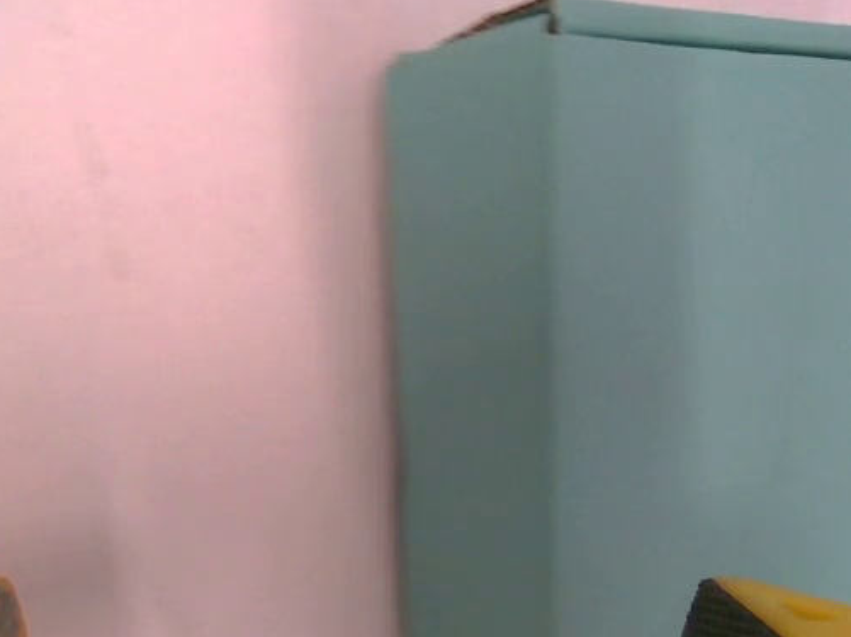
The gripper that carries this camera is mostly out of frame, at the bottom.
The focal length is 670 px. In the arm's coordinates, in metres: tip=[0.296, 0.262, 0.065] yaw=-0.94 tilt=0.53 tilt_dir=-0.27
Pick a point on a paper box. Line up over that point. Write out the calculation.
Paper box: pixel (634, 384)
Going straight down, the gripper lands at: (256, 508)
Offset right in the picture ≈ 0.055 m
Offset up in the picture ≈ 0.028 m
Picture right, in the arm's axes = (cos(yaw), sin(yaw)) = (cos(-0.94), sin(-0.94)) = (0.590, -0.808)
Picture up, in the arm's axes = (-sin(yaw), cos(yaw)) = (0.808, 0.590)
Move = offset right × picture right + offset up × picture up = 0.055 × (0.590, -0.808) + 0.028 × (0.808, 0.590) = (0.055, -0.028) m
Goal = tip + move = (0.296, 0.262) + (0.055, -0.028) = (0.351, 0.234) m
Length of the move = √(0.055² + (-0.028)²) = 0.062 m
Lined up already (within 0.02 m)? 0.062 ≥ 0.02, so no
